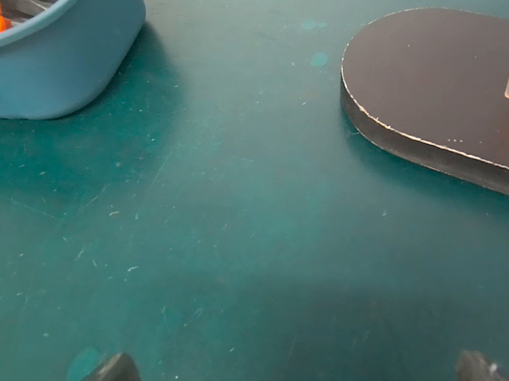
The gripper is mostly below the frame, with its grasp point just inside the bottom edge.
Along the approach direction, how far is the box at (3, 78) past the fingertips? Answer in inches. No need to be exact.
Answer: 6 inches
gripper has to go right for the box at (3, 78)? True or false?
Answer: False
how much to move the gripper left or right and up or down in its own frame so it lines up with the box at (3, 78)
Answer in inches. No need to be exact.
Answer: Left: 7 inches; up: 2 inches
